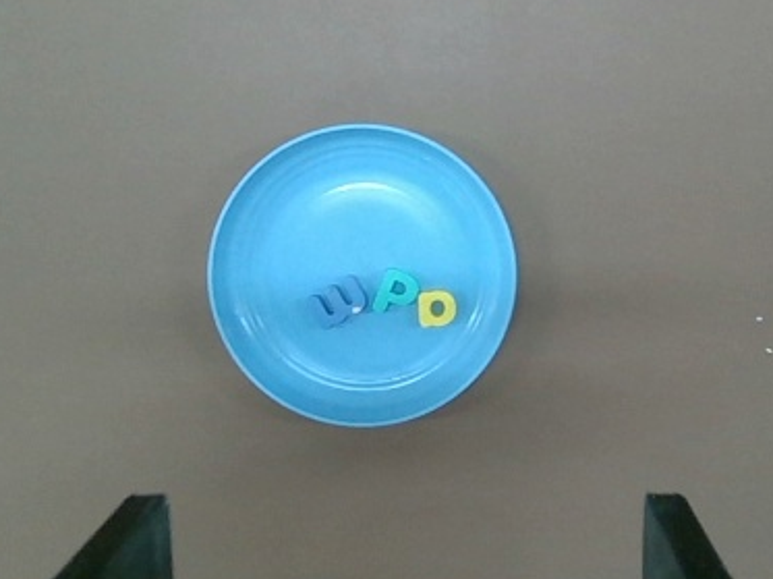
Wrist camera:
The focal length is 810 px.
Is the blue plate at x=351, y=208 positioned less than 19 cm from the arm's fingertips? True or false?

False.

